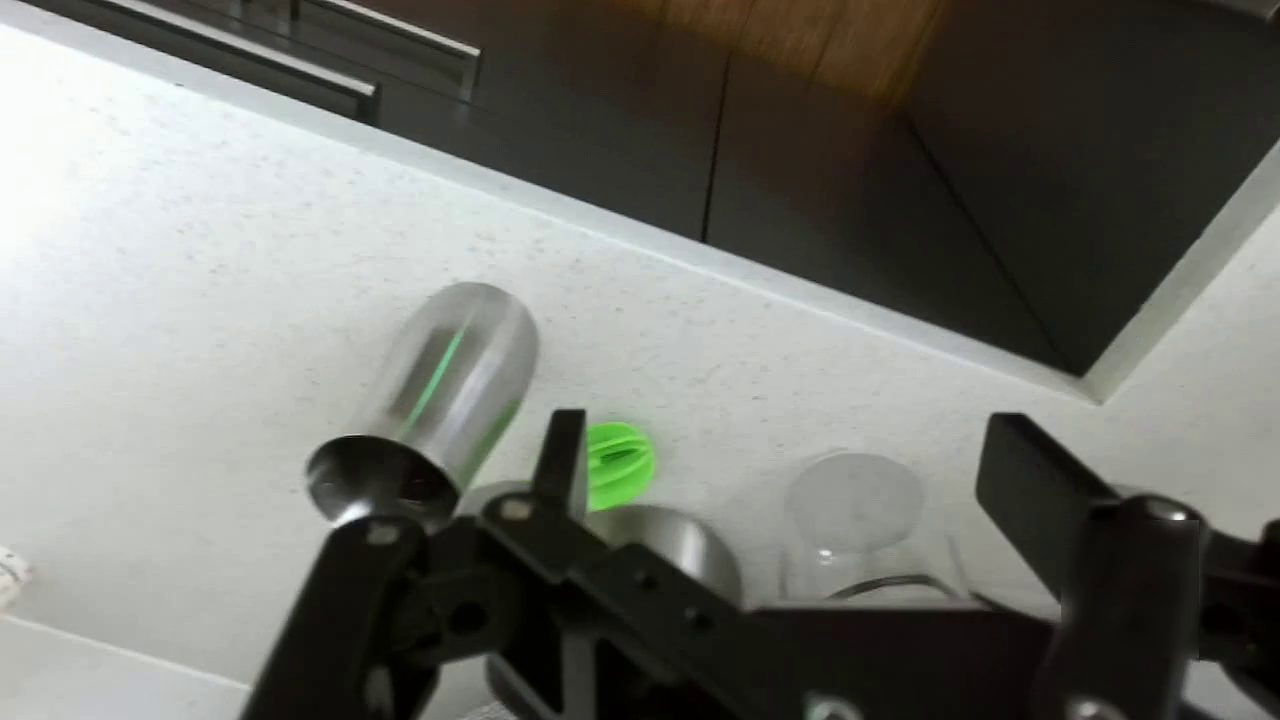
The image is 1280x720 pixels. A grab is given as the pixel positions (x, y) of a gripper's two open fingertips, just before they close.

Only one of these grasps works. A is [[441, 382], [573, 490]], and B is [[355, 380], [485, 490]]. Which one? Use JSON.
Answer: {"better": "B", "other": "slips"}

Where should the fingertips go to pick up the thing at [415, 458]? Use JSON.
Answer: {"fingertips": [[326, 406], [489, 477]]}

